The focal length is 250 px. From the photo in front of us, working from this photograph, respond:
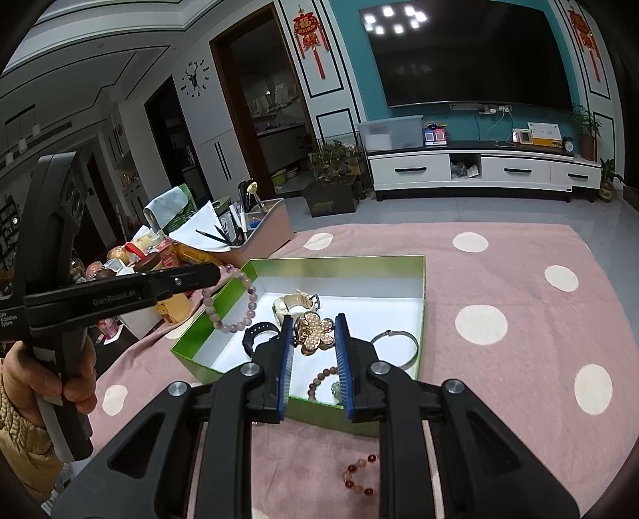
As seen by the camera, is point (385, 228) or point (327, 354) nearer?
point (327, 354)

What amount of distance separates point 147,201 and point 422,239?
12.615ft

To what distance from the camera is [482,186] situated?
1.406m

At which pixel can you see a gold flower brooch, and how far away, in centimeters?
(316,335), 12.0 centimeters

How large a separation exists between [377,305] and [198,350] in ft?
0.843

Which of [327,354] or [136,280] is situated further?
[327,354]

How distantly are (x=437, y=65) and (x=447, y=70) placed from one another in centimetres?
8.1

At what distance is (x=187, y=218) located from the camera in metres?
0.656

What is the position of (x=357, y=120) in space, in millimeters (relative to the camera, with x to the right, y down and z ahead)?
(346, -1159, 1800)

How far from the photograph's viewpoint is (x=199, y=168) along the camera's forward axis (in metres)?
2.878

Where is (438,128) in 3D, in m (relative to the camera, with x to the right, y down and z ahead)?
(0.885, -0.950, 1.434)

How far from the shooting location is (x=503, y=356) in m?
0.201

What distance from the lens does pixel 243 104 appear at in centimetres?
231.0

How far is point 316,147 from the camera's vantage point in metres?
2.096

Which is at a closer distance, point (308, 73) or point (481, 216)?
point (481, 216)

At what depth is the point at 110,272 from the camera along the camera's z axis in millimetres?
383

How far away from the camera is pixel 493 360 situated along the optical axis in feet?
0.670

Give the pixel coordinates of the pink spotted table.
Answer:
(519, 399)

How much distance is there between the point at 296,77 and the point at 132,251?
211.3 centimetres

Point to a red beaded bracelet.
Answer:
(360, 477)

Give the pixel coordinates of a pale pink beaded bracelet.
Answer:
[232, 300]
